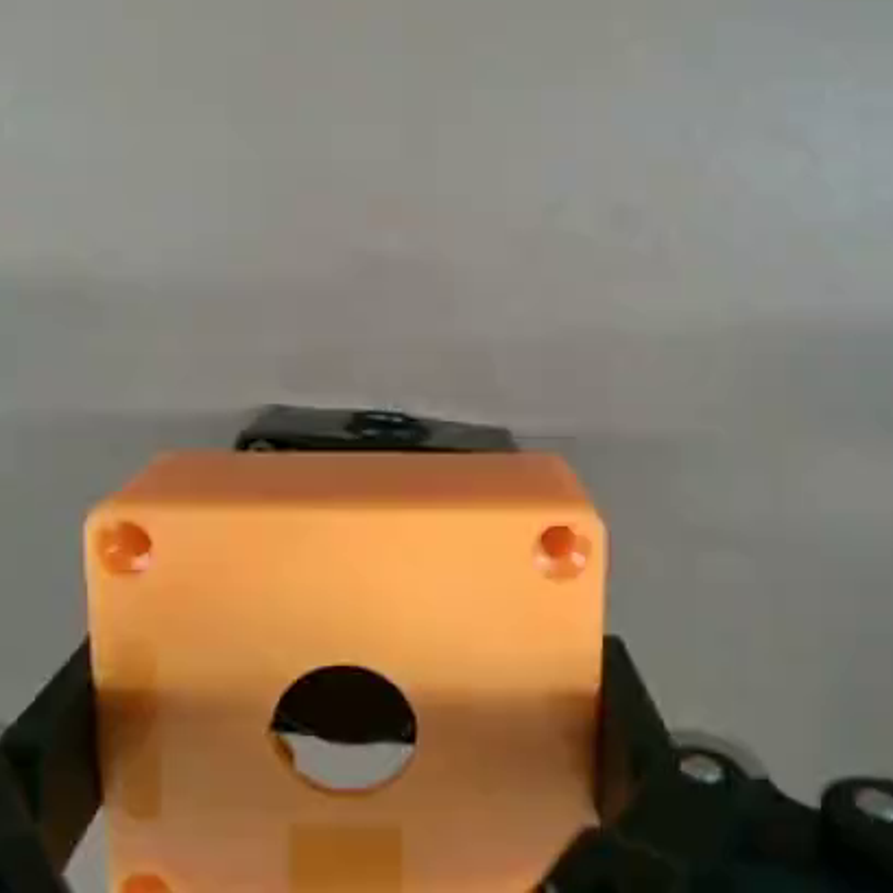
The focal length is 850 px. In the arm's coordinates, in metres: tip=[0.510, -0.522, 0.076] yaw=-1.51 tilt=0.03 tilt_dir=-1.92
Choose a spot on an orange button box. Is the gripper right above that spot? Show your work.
Orange button box: pixel (343, 664)
Where the gripper would land: (360, 655)
Offset right in the image ≈ -0.001 m
Offset up in the image ≈ 0.013 m
Image right, in the arm's axes = (cos(yaw), sin(yaw)) = (cos(-1.51), sin(-1.51)) = (0.061, -0.998)
Image up, in the arm's axes = (-sin(yaw), cos(yaw)) = (0.998, 0.061)
Move = offset right * image right + offset up * image up = -0.001 * (0.061, -0.998) + 0.013 * (0.998, 0.061) = (0.013, 0.002) m
Target = tip + move = (0.510, -0.522) + (0.013, 0.002) = (0.523, -0.520) m
Length of the move = sqrt(0.013^2 + 0.002^2) = 0.013 m
Lined up (within 0.02 m)? 0.013 < 0.02, so yes
